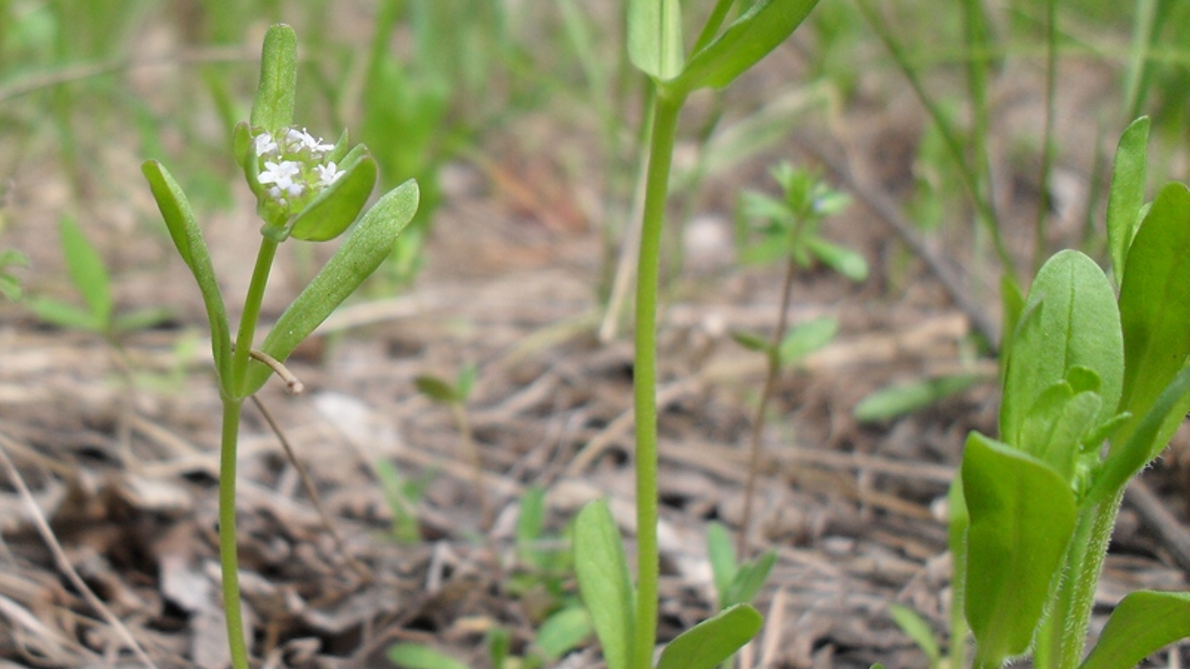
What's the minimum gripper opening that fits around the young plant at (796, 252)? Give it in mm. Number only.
15
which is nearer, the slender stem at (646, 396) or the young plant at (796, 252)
slender stem
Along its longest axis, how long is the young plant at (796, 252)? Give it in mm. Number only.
49
